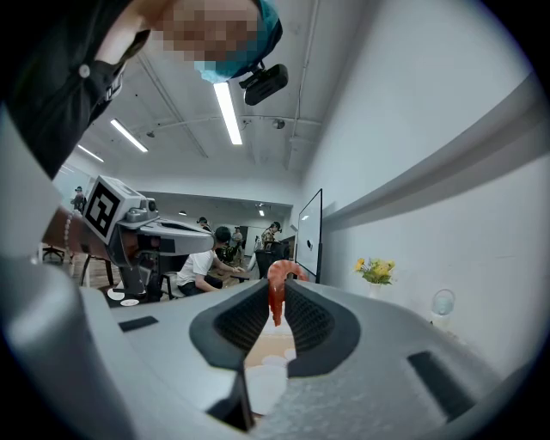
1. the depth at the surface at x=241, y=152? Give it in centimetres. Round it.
325 centimetres
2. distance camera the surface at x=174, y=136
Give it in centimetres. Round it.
261 centimetres
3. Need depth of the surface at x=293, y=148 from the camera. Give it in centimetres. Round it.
256 centimetres
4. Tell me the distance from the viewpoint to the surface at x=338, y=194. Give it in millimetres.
1247 millimetres
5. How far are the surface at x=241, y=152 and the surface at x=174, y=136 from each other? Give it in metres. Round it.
1.93 metres
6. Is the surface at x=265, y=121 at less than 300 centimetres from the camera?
yep
